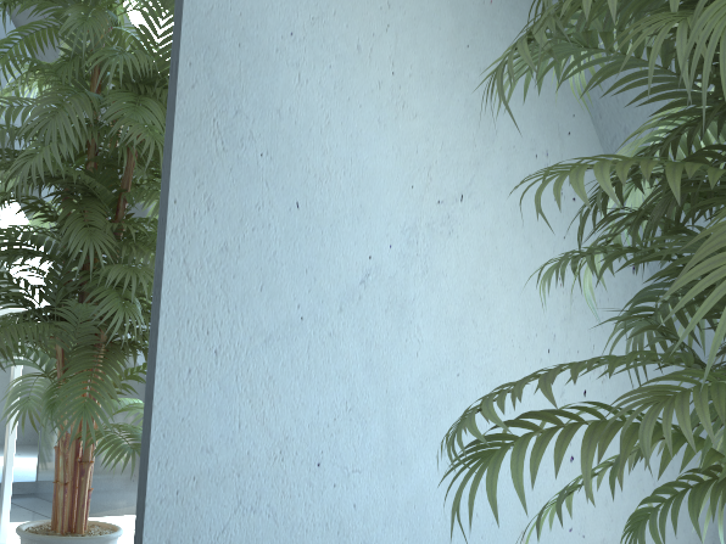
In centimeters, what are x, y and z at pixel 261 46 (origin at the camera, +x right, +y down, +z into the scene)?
(-20, -44, 209)

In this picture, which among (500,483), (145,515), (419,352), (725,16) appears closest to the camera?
(725,16)

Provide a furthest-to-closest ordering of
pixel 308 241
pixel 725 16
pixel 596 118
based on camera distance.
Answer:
pixel 596 118 → pixel 308 241 → pixel 725 16

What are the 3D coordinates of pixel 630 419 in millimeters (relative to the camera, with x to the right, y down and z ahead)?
(278, 153, 1127)

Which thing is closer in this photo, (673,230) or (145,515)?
(673,230)

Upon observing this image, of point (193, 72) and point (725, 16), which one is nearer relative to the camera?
point (725, 16)

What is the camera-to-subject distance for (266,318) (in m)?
2.09

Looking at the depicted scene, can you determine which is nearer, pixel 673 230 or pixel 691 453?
pixel 691 453

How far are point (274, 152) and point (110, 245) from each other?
0.39 metres

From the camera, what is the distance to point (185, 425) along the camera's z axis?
77.8 inches

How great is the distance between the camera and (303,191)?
2153 mm

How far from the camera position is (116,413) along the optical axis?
191cm

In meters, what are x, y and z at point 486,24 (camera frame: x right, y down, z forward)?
(0.29, -0.57, 2.49)

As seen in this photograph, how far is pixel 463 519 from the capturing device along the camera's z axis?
2.43 m

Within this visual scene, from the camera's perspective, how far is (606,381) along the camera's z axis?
9.05ft

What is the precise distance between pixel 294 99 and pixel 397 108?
274 mm

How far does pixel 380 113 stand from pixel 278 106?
27 centimetres

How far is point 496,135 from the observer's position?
98.9 inches

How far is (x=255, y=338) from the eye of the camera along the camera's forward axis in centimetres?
207

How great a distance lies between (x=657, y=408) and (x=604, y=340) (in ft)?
5.49

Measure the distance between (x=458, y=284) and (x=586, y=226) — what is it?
47cm

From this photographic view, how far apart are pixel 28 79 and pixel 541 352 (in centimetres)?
137

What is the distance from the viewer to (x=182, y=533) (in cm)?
197
